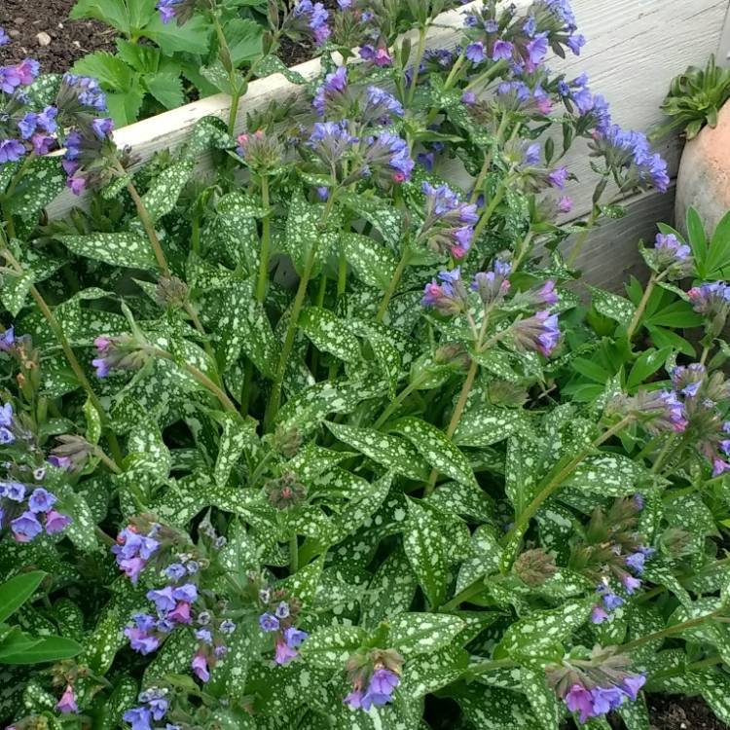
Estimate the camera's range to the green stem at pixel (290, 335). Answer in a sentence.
Looking through the camera, the green stem at pixel (290, 335) is about 1262 mm away.
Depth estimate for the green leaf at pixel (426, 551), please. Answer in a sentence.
The estimated depth of the green leaf at pixel (426, 551) from the camera is 1200 mm.
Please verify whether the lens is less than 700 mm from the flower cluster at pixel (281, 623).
no
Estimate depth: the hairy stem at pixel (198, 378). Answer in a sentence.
Seen from the camera, the hairy stem at pixel (198, 378) lies at a depth of 1168 mm.
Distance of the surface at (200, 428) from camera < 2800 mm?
yes
